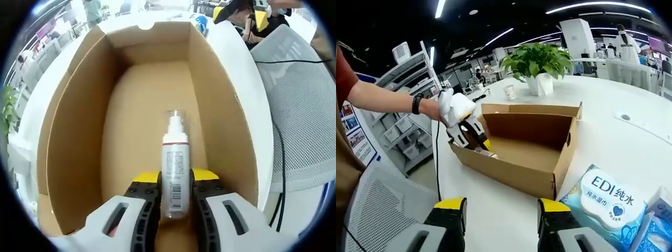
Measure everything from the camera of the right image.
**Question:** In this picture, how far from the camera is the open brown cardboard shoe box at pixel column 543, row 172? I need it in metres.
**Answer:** 0.149

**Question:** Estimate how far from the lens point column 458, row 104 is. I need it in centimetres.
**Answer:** 25.0

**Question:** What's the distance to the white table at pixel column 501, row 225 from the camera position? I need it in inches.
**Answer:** 6.6

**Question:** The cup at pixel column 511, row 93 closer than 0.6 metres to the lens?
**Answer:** Nope.

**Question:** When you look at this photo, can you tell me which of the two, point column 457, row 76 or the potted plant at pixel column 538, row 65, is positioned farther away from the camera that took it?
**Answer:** point column 457, row 76

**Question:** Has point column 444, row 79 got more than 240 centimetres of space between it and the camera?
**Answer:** Yep.

